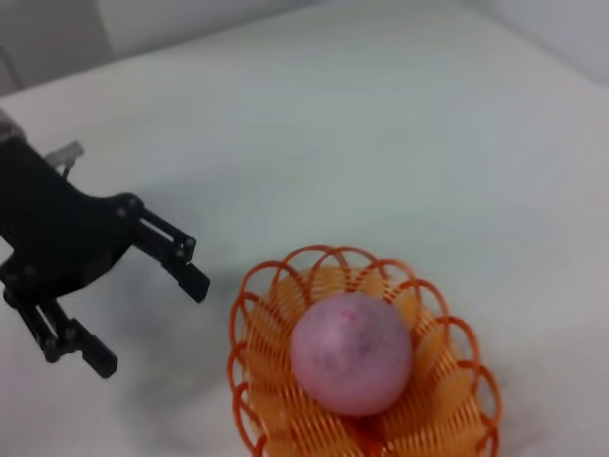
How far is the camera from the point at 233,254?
423 millimetres

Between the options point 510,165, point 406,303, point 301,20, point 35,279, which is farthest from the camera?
point 301,20

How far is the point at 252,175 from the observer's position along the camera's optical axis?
0.492 m

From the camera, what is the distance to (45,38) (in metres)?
0.736

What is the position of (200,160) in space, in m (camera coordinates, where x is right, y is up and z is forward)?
(-0.100, 0.063, 0.521)

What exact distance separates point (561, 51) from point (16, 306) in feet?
1.686

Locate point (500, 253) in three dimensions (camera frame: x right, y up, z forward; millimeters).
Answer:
(127, -16, 388)

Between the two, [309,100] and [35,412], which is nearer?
[35,412]

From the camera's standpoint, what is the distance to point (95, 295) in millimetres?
412

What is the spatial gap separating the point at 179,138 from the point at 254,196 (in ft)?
0.425

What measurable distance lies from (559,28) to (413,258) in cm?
30.9

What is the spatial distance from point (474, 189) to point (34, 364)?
0.330 metres

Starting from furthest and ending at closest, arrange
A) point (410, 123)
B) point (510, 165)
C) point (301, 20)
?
point (301, 20) → point (410, 123) → point (510, 165)

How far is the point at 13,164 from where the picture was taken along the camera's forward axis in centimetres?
32.8

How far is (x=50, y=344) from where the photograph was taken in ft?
0.973

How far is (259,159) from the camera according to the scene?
20.03 inches

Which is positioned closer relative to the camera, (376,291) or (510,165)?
(376,291)

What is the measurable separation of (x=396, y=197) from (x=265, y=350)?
0.176m

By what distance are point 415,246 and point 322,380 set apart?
151mm

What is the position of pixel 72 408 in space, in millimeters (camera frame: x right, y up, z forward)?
(-141, -106, 345)

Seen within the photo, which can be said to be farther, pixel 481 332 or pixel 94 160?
pixel 94 160

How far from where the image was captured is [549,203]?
0.417 metres

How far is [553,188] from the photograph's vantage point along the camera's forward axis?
0.428m
